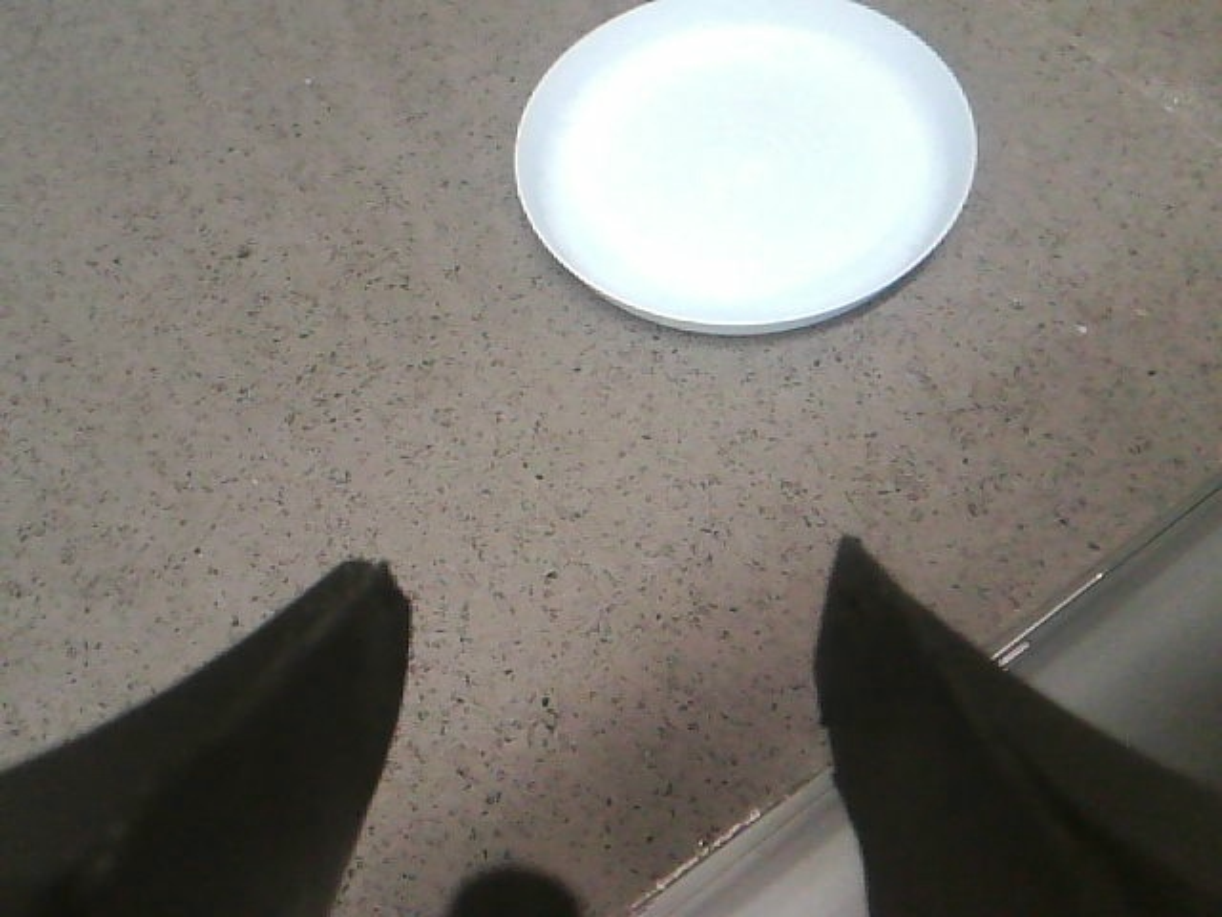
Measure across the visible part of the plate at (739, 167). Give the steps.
True size ≈ 18.2 cm
Edges: (516, 167), (974, 167)
Size in the image = 974 − 516 = 458 px
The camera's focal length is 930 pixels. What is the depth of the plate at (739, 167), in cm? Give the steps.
Depth = focal length × true size / size in the image = 930 × 18.2 / 458 = 37.0 cm
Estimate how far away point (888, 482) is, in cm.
31.7
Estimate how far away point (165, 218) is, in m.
0.414
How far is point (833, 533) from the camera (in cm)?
31.0
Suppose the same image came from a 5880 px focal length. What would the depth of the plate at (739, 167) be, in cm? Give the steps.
Depth = focal length × true size / size in the image = 5880 × 18.2 / 458 = 233.7 cm
